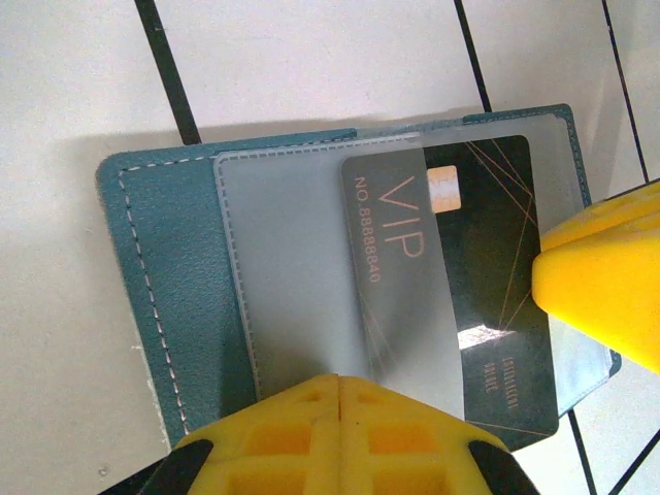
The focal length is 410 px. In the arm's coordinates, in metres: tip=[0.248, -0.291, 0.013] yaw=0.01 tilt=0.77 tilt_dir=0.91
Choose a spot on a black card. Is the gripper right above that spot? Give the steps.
Black card: at (485, 278)
Spot straight below the gripper: (321, 393)
Gap right in the image: about 0.035 m
Gap up in the image: about 0.028 m
Image right, in the arm's axes = (cos(yaw), sin(yaw)) = (cos(0.01), sin(0.01)) = (1.000, 0.010)
Image up, in the arm's axes = (-sin(yaw), cos(yaw)) = (-0.010, 1.000)
Move = gap right * image right + gap up * image up = 0.035 * (1.000, 0.010) + 0.028 * (-0.010, 1.000) = (0.035, 0.028) m
New position = tip + move = (0.248, -0.291) + (0.035, 0.028) = (0.283, -0.263) m
Length of the move = sqrt(0.035^2 + 0.028^2) = 0.045 m
Lined up (within 0.02 m)? 0.045 >= 0.02, so no
